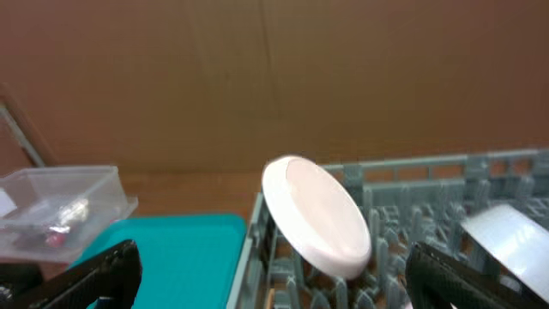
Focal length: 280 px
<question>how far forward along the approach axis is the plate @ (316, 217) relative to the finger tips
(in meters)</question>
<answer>0.201 m.</answer>
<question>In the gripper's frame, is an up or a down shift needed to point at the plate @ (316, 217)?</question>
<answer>Down.</answer>
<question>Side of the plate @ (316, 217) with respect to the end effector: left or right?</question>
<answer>Right.</answer>
